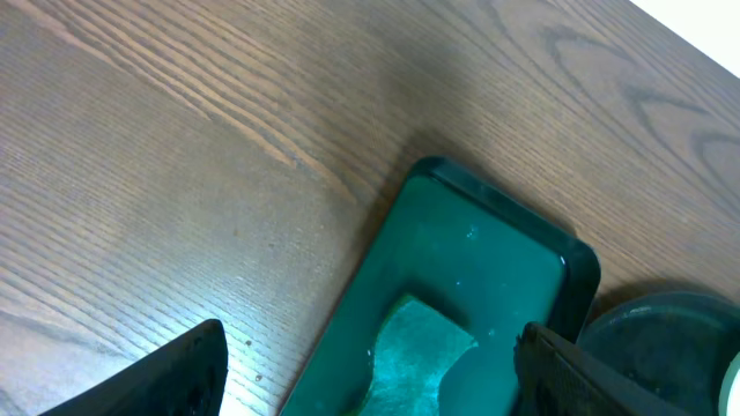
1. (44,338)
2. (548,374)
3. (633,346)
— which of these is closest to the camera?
(548,374)

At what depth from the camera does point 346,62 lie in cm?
33.5

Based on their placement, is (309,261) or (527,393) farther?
(309,261)

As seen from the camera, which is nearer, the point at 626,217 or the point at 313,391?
the point at 313,391

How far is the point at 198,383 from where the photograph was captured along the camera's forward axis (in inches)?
3.18

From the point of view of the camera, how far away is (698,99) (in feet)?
1.365

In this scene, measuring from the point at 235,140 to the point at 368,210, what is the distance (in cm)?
12.4

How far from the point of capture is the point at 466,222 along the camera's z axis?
0.335 m

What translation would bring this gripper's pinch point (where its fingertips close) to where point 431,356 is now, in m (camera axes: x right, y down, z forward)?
(0.047, 0.080, 0.191)

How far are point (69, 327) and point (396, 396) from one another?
24.2 cm

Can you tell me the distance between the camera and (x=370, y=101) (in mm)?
335

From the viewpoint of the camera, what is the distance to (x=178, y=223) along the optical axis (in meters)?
0.290

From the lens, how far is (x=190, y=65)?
30.7 centimetres

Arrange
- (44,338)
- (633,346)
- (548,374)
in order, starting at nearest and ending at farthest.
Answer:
(548,374), (44,338), (633,346)

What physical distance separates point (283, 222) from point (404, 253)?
10.4 centimetres

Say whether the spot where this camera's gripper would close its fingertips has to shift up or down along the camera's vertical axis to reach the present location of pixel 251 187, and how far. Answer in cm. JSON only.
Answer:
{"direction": "up", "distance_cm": 5.0}

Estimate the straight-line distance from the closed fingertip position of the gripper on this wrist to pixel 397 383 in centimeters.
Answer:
21.3

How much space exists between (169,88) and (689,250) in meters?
0.521

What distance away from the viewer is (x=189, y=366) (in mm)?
76

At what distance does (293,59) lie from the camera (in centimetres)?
32.6

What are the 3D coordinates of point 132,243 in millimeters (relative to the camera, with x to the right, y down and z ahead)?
(-181, 26, 282)

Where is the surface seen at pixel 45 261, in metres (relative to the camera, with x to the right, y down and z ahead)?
(-0.236, 0.039, 0.269)

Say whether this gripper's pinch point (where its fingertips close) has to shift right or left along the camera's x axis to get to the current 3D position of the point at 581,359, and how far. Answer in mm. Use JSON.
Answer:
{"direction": "right", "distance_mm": 41}

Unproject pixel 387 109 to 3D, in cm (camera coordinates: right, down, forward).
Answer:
(1.4, -8.9, 33.8)

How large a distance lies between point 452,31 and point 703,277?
0.362 metres

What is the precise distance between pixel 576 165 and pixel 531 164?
0.167ft

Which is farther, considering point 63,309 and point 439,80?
point 439,80
